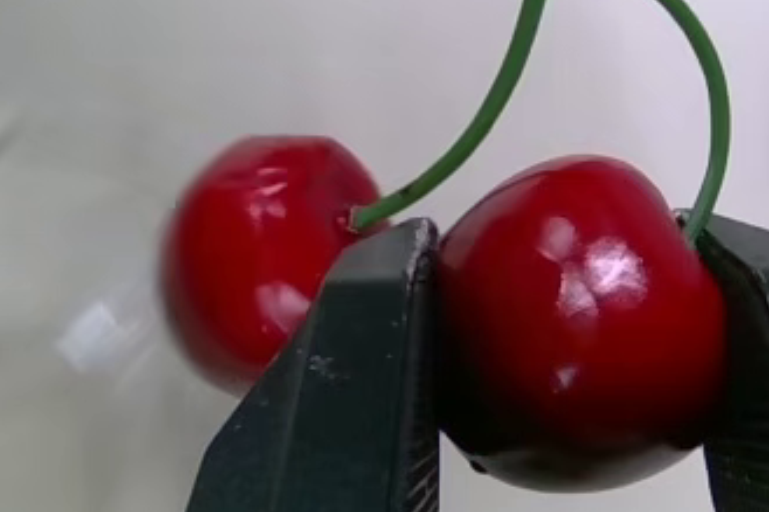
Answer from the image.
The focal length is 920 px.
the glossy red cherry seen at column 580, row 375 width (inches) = 1
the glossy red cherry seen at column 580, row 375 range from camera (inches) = 3
